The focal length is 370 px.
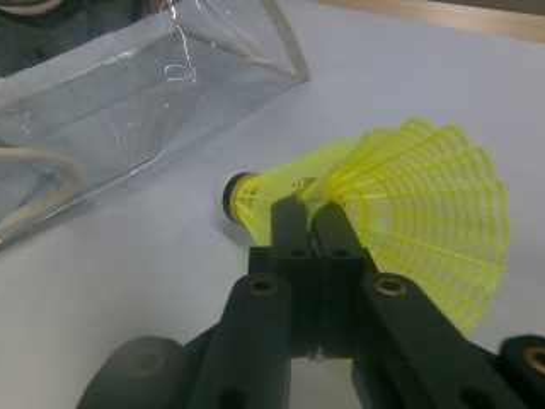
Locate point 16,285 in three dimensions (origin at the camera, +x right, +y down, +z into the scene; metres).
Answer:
(-0.132, 0.042, 0.189)

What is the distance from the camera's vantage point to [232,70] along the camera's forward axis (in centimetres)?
31.5

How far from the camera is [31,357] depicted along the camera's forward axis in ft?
0.520

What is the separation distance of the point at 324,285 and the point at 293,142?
0.165 metres

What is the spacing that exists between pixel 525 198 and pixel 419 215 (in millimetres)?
76

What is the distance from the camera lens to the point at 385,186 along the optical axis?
14.2cm

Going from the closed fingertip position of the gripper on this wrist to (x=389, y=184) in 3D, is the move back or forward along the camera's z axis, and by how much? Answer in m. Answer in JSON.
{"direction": "forward", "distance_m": 0.030}

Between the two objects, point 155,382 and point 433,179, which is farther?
point 433,179

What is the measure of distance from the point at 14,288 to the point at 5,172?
0.373 ft

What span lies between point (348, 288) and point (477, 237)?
2.88 inches

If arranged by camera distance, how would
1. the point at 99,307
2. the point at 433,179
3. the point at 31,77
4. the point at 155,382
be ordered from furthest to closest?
the point at 31,77
the point at 99,307
the point at 433,179
the point at 155,382

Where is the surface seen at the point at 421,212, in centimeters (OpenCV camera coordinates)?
(5.5, 0.3, 13.8)

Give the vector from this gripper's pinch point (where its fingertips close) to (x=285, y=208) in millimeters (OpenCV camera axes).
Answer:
(-4, -5, 1)

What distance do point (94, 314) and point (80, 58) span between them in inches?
13.07

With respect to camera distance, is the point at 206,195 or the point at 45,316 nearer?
the point at 45,316

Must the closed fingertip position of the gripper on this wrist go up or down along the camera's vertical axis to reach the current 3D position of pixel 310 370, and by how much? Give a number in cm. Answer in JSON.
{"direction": "down", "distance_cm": 5.5}

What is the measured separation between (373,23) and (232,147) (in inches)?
7.96

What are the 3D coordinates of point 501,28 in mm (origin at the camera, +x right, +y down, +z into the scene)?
(208, -160, 334)

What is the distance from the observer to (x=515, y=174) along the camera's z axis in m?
0.187

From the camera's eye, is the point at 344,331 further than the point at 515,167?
No

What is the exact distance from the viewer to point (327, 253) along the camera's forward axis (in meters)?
0.082

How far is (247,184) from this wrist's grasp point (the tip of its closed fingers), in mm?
62

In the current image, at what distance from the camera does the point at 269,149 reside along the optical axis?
235 mm

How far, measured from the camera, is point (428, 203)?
0.136 m

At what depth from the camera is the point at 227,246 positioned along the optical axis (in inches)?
7.29

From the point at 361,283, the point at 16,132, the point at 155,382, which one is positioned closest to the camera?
the point at 155,382

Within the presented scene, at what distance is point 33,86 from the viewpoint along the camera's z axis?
1.199 ft
